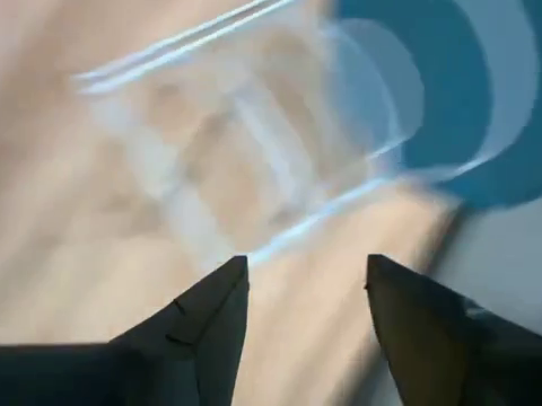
### Length of the straight line joining pixel <50, 76> and pixel <175, 38>?
A) 0.12 meters B) 0.22 meters C) 0.04 meters D) 0.07 meters
A

### how far pixel <358, 316> from pixel <47, 24>
A) 0.48 meters B) 0.30 meters
A

### i need the depth for pixel <175, 38>
A) 1.57 meters B) 0.76 meters C) 0.37 meters
C

### Is the separation between pixel <47, 24> and the camera under 0.17 meters?
A) Yes B) No
B

### Work out how far pixel <277, 266> is from the camera's viewpoint.
A) 0.44 meters B) 0.20 meters
A

### Is pixel <358, 316> less than 0.6 meters out from the lens?
A) No B) Yes
B

